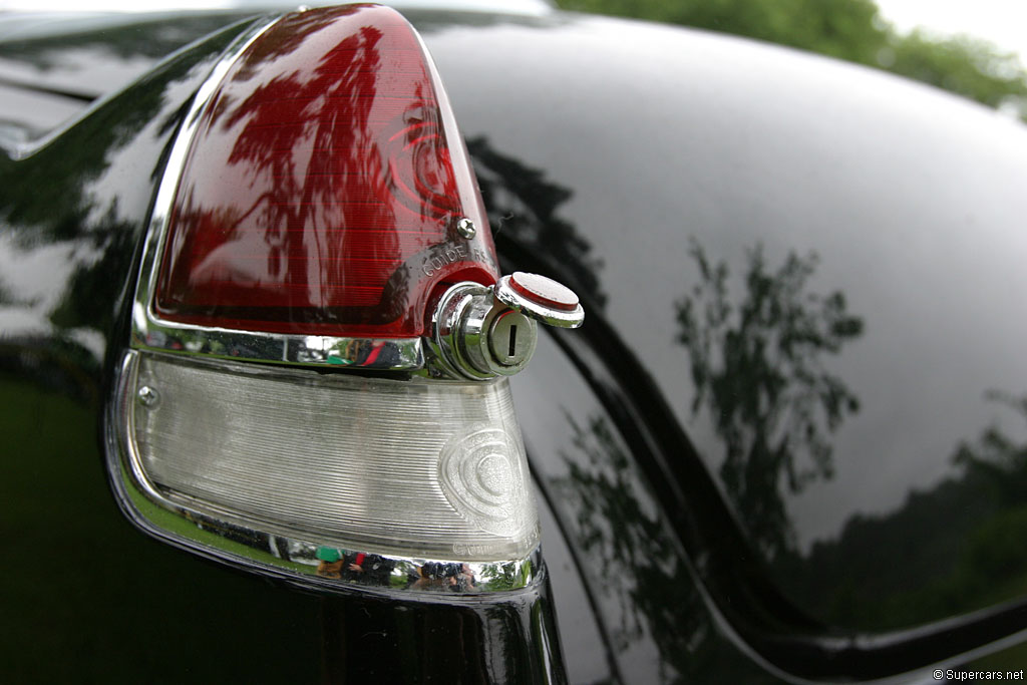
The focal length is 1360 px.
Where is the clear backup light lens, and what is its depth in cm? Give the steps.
Pixel: (340, 456)
Edge pixels: (130, 419), (528, 493)
Size in the image = √((528 - 130)² + (493 - 419)²) = 405 px
Physical size ≈ 10.5 cm
Depth = focal length · physical size / size in the image = 1360 · 10.5 / 405 = 35.3 cm
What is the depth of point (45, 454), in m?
0.374
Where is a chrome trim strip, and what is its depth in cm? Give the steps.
Pixel: (283, 548)
Edge pixels: (110, 470), (532, 585)
Size in the image = √((532 - 110)² + (585 - 470)²) = 437 px
Physical size ≈ 11.4 cm
Depth = focal length · physical size / size in the image = 1360 · 11.4 / 437 = 35.5 cm
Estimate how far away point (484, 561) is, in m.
0.353
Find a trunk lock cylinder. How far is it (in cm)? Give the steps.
Pixel: (499, 323)
Edge pixels: (435, 347), (576, 295)
Size in the image = √((576 - 435)² + (347 - 295)²) = 150 px
Physical size ≈ 3.8 cm
Depth = focal length · physical size / size in the image = 1360 · 3.8 / 150 = 34.5 cm
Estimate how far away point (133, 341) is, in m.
0.364
